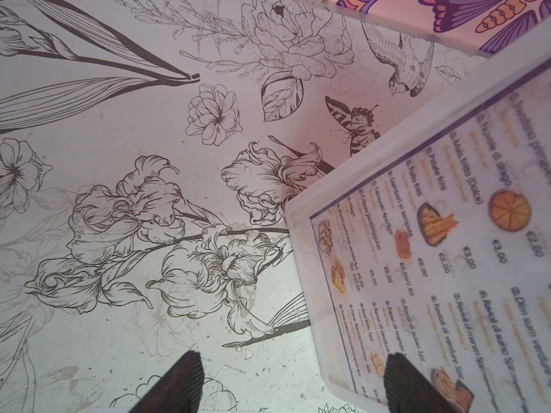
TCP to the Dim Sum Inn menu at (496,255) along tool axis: 3.1 cm
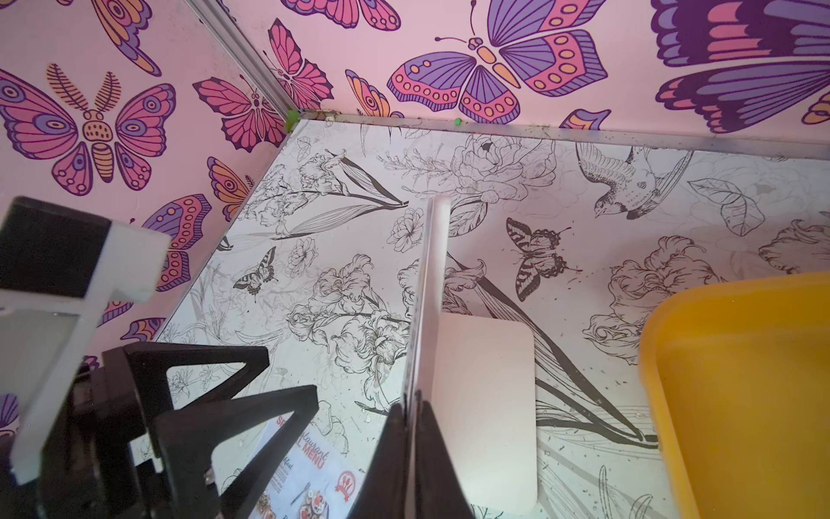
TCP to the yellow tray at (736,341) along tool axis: 11.9 cm
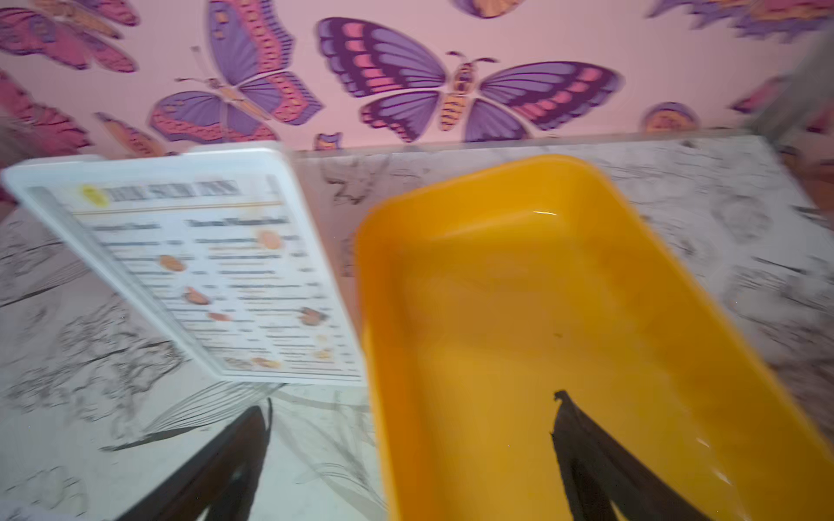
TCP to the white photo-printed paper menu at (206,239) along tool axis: 9.8 cm
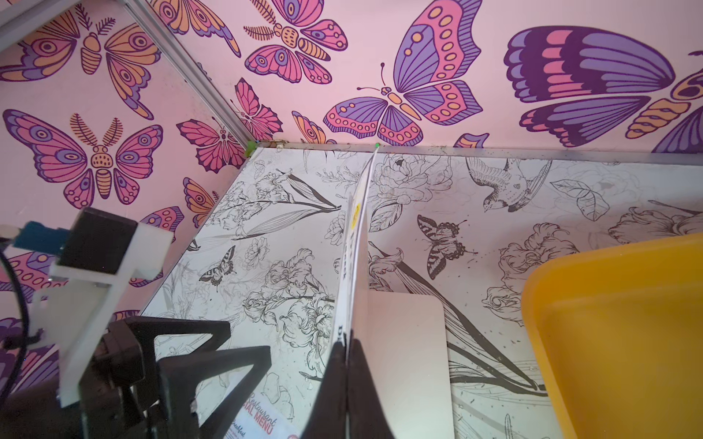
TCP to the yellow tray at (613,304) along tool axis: 12.3 cm
